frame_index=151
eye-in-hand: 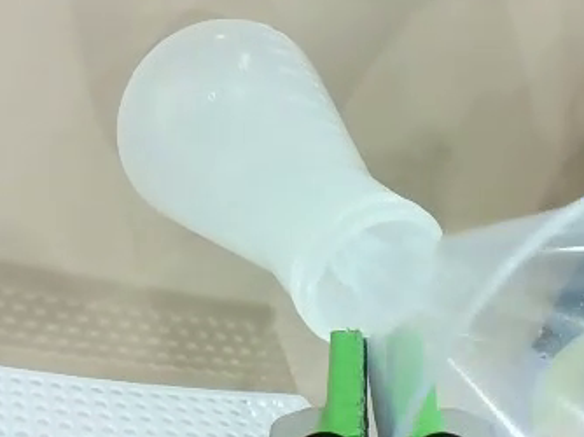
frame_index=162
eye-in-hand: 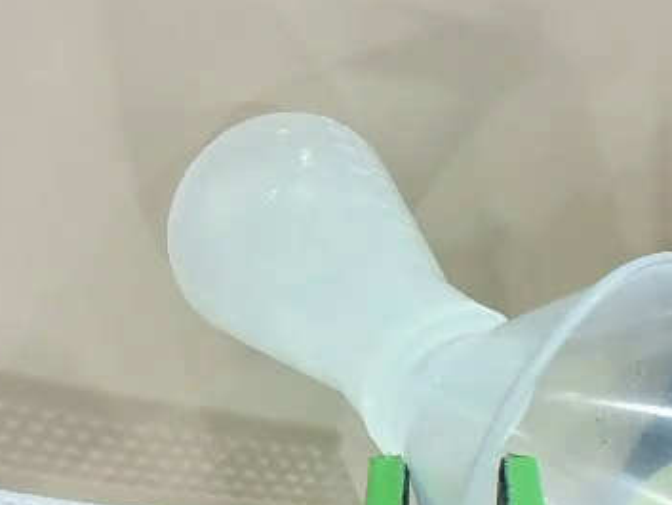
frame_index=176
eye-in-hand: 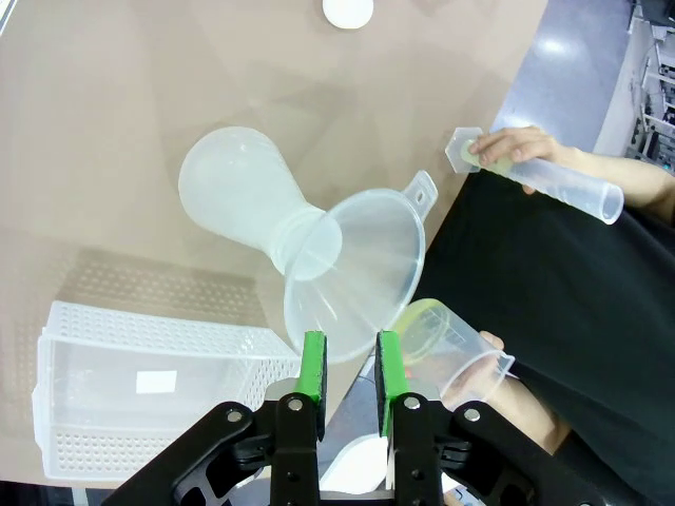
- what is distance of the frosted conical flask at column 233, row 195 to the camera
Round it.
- ~11 inches
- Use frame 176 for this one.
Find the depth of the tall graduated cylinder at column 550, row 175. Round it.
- ~15 inches
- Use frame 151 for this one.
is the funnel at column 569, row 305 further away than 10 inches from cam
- no
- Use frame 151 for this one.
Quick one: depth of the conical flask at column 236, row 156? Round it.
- ~9 inches
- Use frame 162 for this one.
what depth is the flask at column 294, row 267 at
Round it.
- ~9 inches
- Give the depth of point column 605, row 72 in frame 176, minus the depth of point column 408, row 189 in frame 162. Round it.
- 79 inches
